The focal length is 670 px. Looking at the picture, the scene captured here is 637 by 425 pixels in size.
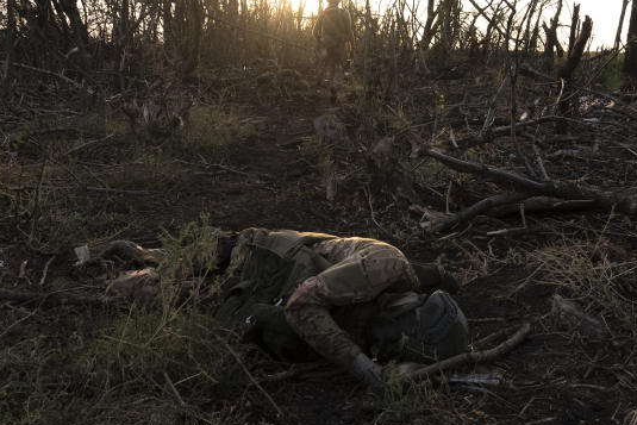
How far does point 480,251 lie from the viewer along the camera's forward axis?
4.41 m

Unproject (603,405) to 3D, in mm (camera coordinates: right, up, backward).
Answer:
(1165, -784, -2808)

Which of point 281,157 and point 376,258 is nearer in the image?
point 376,258

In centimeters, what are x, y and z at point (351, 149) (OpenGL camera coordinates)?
(30, 58, -604)

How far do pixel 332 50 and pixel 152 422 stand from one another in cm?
875

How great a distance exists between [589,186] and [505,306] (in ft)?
7.08

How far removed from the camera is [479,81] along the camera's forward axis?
9.24 m

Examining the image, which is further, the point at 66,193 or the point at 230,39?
the point at 230,39

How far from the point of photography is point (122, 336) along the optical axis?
2.99 meters

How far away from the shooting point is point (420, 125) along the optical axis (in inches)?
248

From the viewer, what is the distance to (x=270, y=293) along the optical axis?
11.0ft

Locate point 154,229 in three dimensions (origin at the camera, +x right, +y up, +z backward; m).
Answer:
(-1.22, -0.12, -4.97)

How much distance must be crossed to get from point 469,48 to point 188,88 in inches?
229

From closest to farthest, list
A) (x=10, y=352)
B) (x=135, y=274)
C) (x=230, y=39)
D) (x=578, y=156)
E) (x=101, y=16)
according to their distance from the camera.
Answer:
1. (x=10, y=352)
2. (x=135, y=274)
3. (x=578, y=156)
4. (x=101, y=16)
5. (x=230, y=39)

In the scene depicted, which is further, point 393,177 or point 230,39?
point 230,39

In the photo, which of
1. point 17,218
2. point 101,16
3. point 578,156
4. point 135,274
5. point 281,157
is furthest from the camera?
point 101,16

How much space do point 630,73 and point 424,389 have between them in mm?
8443

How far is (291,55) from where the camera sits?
11851 millimetres

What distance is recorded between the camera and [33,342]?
315 cm

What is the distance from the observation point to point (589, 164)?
5.96m

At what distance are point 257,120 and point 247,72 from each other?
100 inches

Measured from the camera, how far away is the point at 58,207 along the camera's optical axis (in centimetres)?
505

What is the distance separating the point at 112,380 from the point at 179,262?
24.5 inches
